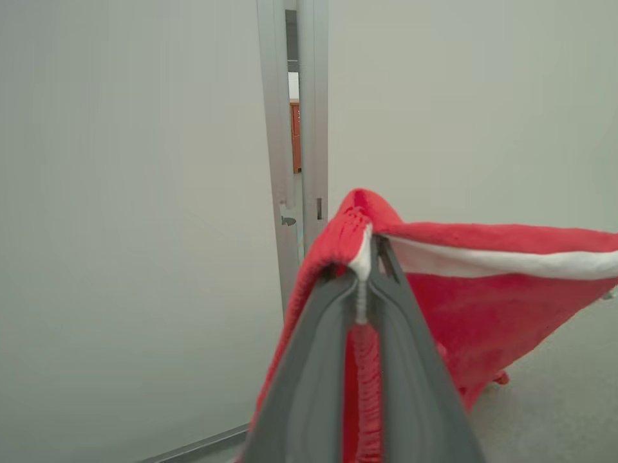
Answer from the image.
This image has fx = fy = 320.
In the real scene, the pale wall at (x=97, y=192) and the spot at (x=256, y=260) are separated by 205 millimeters, point to point.
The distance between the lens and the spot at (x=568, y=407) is 280 millimeters.
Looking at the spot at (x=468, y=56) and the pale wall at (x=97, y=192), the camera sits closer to the pale wall at (x=97, y=192).
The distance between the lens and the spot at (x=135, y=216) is 398 millimeters.
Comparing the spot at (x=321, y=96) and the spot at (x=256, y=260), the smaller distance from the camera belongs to the spot at (x=321, y=96).
